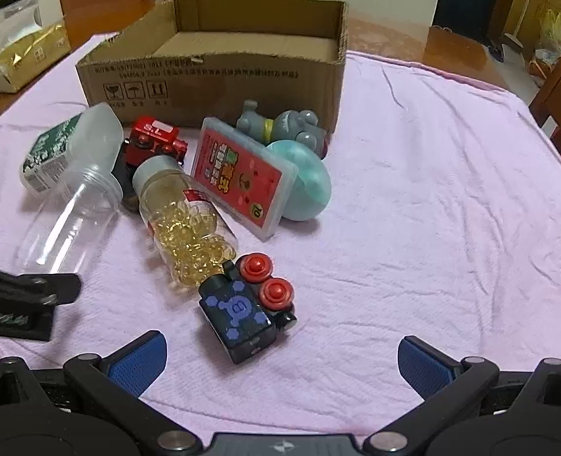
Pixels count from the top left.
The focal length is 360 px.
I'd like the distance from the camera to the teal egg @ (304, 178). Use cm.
It's about 23.8 centimetres away.
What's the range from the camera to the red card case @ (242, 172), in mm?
248 millimetres from the camera.
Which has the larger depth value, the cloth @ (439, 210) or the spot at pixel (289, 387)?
The cloth @ (439, 210) sits farther back.
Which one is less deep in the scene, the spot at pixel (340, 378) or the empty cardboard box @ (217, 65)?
The spot at pixel (340, 378), I think.
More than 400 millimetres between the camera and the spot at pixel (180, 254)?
No.
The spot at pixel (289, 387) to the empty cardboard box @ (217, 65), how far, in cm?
Roughly 24.9 centimetres in a straight line.
